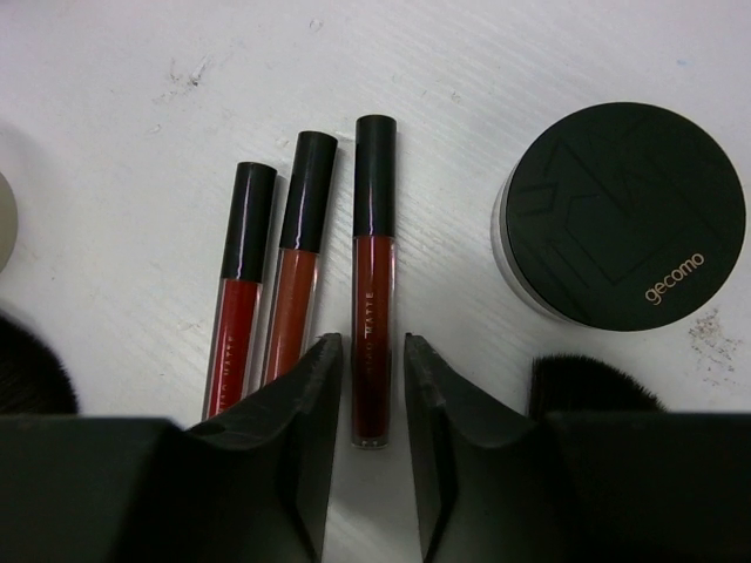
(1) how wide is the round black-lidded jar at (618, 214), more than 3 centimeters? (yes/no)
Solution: yes
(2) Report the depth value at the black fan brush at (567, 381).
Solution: About 14.0 centimeters from the camera.
